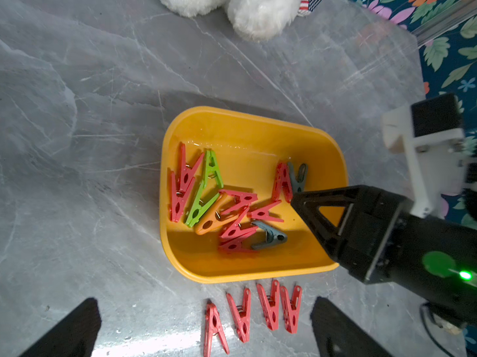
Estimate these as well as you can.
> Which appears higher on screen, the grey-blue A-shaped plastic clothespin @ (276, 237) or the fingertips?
the grey-blue A-shaped plastic clothespin @ (276, 237)
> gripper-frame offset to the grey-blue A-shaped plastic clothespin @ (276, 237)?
3.5 inches right / 4.1 inches down / 6.7 inches forward
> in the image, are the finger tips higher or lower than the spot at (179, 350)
higher
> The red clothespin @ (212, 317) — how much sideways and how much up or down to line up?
0.1 inches right / 6.1 inches down
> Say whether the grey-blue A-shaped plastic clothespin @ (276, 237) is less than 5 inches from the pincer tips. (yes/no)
no
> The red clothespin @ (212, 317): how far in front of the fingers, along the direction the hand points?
3.9 inches
